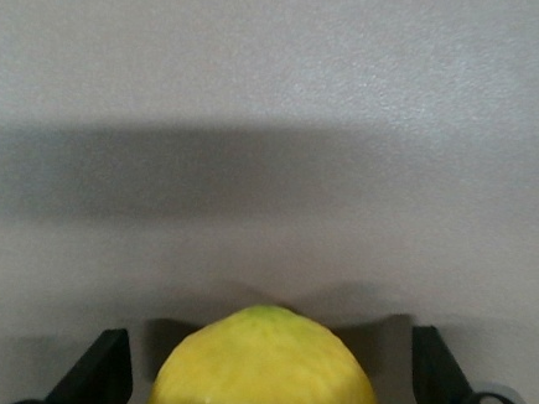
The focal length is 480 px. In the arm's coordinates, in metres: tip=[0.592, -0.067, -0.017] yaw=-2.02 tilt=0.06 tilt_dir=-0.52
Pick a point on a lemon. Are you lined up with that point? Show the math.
Lemon: at (264, 382)
Spot straight below the gripper: (272, 335)
Error right in the image: about 0.001 m
Error up in the image: about 0.009 m, ignoring height (the point only appears below the landing spot because of the viewpoint)
Image right, in the arm's axes = (cos(yaw), sin(yaw)) = (cos(-2.02), sin(-2.02)) = (-0.434, -0.901)
Image up, in the arm's axes = (-sin(yaw), cos(yaw)) = (0.901, -0.434)
Move = error right * image right + error up * image up = 0.001 * (-0.434, -0.901) + 0.009 * (0.901, -0.434) = (0.008, -0.005) m
Goal = tip + move = (0.592, -0.067) + (0.008, -0.005) = (0.600, -0.072) m
Distance to move = sqrt(0.008^2 + (-0.005)^2) = 0.009 m
Lined up (within 0.02 m)? 0.009 < 0.02, so yes
